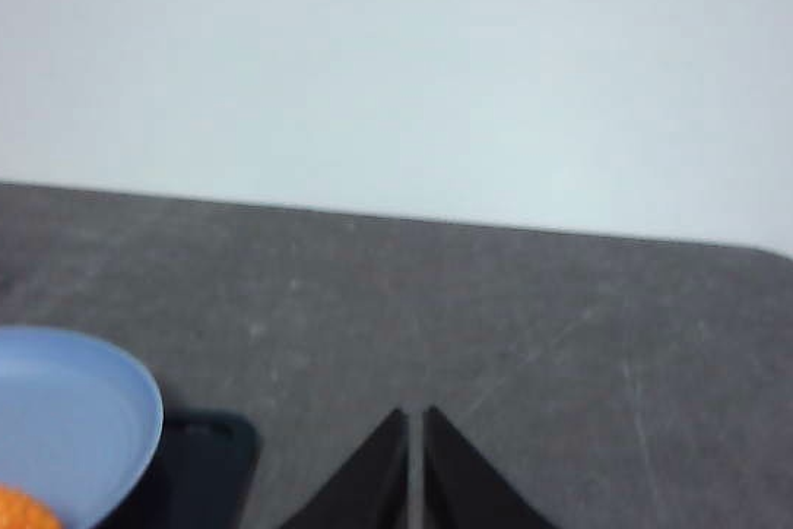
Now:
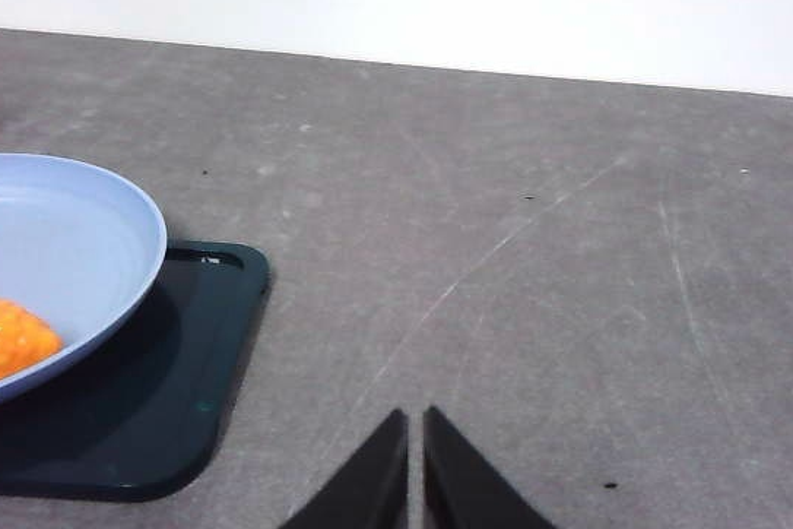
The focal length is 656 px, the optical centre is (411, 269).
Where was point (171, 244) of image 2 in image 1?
[167, 416]
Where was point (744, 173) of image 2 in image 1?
[702, 327]
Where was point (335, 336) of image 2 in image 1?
hidden
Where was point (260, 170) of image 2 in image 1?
[252, 330]
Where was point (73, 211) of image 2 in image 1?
[76, 381]
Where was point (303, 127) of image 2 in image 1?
[292, 284]
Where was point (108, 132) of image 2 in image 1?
[111, 292]
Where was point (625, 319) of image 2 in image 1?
[591, 486]
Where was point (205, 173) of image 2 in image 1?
[200, 334]
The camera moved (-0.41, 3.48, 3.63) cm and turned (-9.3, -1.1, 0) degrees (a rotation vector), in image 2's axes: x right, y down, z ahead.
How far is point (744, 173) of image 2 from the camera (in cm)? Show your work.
Same point in image 1: (702, 327)
Lens distortion: small
With the camera's turn undone = (702, 327) rotated by (9.3, 1.1, 0) degrees = (717, 220)
Disparity in y = 220 - 173 = 47 px
Pixels from centre = 220 - 269 = -49 px
Depth = (focal length * move down - pixels from centre * move ahead) / disparity = (656 * 3.48 - (-49) * 3.63) / 47 = (2282.88 - (-177.87)) / 47 = 2460.75 / 47 = 52.4 cm
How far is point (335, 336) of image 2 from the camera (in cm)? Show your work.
Same point in image 1: hidden, so can't triangulate
Depth ~ 31.8 cm
